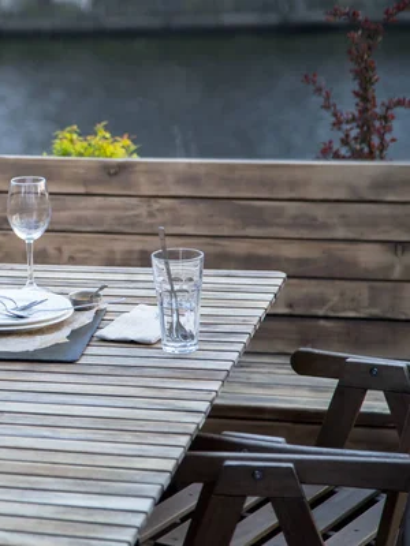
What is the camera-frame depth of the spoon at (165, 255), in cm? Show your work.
Edges: (164, 229), (181, 338)
Real span across the view ≈ 21.0 cm
Span in the image = sqrt((181 - 164)^2 + (338 - 229)^2) = 110 px
Focal length ≈ 2050 px
Distance from the camera = focal length * real span / span in the image = 2050 * 21.0 / 110 = 391.4 cm
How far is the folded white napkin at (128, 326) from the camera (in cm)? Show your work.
Edges: (96, 332), (160, 338)
Real span across the view ≈ 13.0 cm
Span in the image = sqrt((160 - 96)^2 + (338 - 332)^2) = 64 px
Distance from the camera = focal length * real span / span in the image = 2050 * 13.0 / 64 = 416.4 cm
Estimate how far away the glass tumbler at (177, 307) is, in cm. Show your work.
Edges: (177, 247), (177, 354)
Real span across the view ≈ 20.2 cm
Span in the image = 354 - 247 = 107 px
Distance from the camera = focal length * real span / span in the image = 2050 * 20.2 / 107 = 387.0 cm
